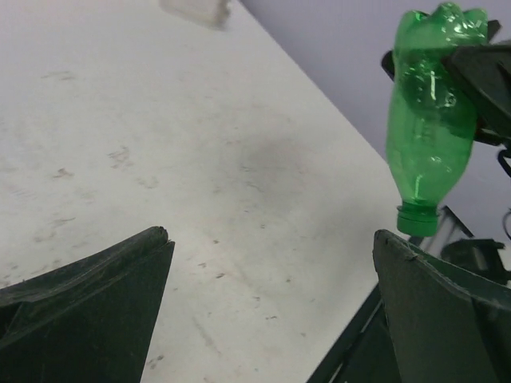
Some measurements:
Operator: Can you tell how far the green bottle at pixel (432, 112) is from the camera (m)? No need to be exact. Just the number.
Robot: 0.23
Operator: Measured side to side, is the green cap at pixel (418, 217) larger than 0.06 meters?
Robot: Nope.
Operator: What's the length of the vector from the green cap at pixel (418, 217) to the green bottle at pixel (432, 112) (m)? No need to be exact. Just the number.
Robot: 0.08
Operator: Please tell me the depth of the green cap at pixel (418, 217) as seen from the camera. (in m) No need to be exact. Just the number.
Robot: 0.26
